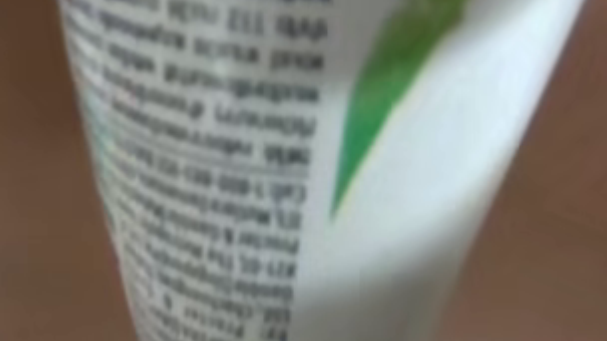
Where along the depth axis is the surface at [12, 226], counting from the camera?
(A) 13.8 centimeters (B) 6.3 centimeters (C) 30.3 centimeters

C

How much distance separates the camera from the surface at [542, 322]?
(A) 13.5 centimeters (B) 20.4 centimeters (C) 31.0 centimeters (D) 8.9 centimeters

C

Please report the distance between the lens and the surface at [580, 138].
(A) 32.3 centimeters (B) 18.2 centimeters

A

